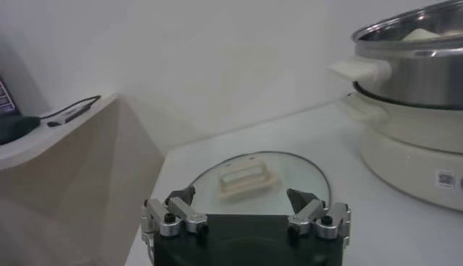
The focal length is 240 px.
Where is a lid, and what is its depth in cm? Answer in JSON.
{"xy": [241, 188], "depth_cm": 40.5}
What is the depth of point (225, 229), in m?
0.152
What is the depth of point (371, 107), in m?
0.319
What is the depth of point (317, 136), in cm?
54.0
